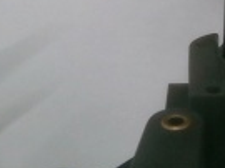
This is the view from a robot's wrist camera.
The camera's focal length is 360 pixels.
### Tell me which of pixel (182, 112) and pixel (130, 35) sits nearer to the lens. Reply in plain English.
The nearer one is pixel (182, 112).

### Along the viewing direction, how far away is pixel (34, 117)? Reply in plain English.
Looks like 9.9 inches.

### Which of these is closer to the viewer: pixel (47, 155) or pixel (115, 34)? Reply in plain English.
Pixel (47, 155).

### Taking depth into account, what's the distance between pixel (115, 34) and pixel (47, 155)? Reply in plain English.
~4.9 inches

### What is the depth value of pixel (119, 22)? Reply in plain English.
The camera is 12.9 inches from pixel (119, 22).

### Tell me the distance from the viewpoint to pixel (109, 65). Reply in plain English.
Approximately 11.3 inches.

